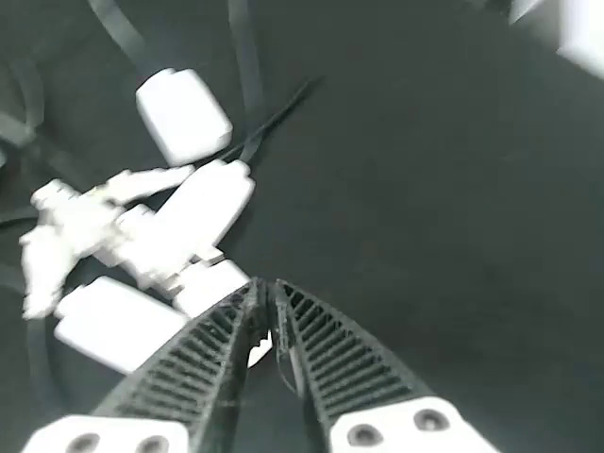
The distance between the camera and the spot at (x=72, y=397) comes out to 19.7 centimetres.
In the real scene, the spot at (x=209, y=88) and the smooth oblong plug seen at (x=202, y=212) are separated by 8.7 centimetres, point to point.
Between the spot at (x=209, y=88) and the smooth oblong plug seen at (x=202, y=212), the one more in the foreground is the smooth oblong plug seen at (x=202, y=212).
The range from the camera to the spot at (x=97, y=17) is 25.3 centimetres.
